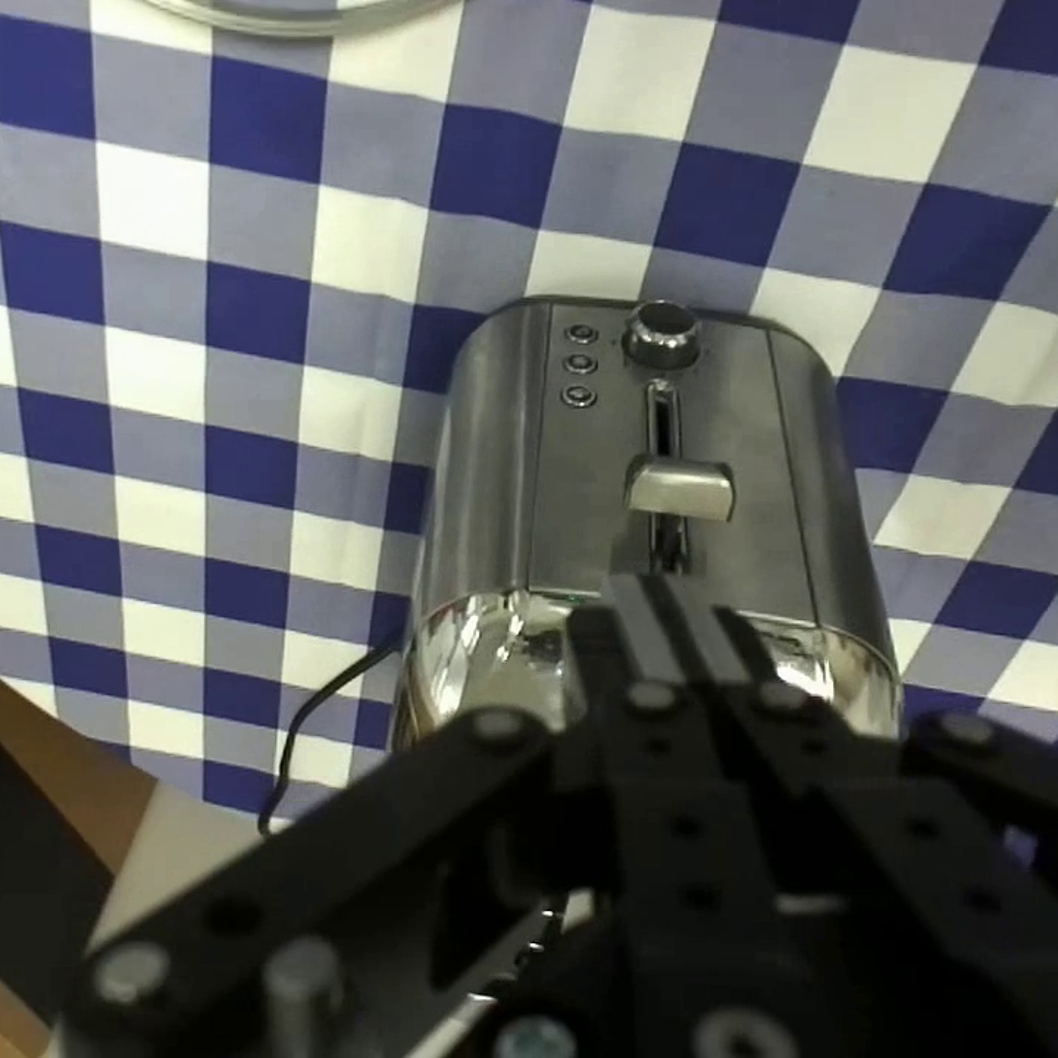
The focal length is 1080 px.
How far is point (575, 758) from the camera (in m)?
0.125
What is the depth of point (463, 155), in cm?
39.8
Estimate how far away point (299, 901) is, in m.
0.095
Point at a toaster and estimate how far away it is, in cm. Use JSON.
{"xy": [660, 490], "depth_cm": 30.0}
